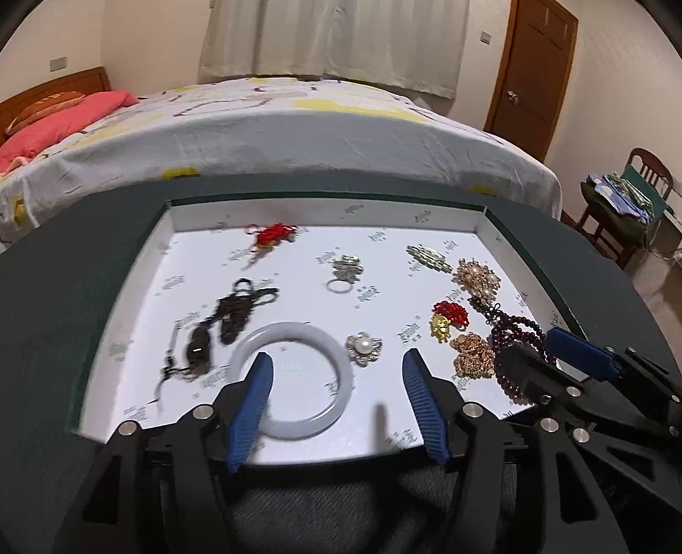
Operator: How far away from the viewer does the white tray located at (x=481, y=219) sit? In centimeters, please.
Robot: 28.1 cm.
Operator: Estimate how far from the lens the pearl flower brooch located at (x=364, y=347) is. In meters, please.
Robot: 0.168 m.
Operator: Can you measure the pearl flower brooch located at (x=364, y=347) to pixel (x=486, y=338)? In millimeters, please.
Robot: 95 mm.
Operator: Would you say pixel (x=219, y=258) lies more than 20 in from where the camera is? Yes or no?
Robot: No.
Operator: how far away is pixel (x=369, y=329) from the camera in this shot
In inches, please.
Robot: 7.1 in.
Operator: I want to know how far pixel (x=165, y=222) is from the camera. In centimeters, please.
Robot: 21.3 cm.
